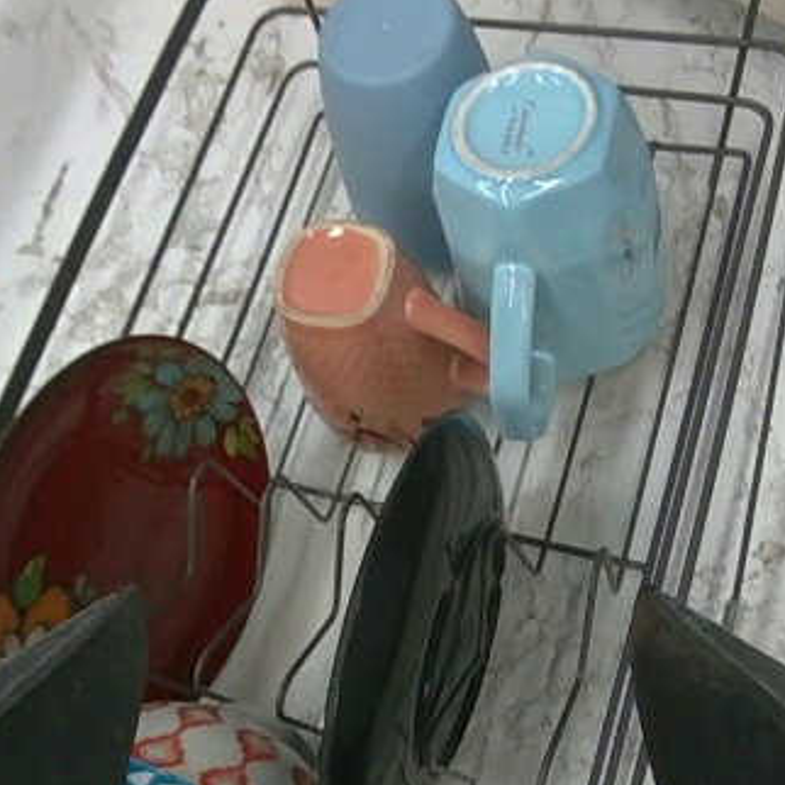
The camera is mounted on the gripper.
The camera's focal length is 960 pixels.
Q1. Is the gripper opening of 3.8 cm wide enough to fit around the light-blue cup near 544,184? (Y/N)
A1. N.

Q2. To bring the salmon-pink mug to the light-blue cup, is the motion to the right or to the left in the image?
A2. right

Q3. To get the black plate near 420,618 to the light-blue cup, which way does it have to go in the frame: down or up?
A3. up

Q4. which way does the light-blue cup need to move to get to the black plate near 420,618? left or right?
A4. left

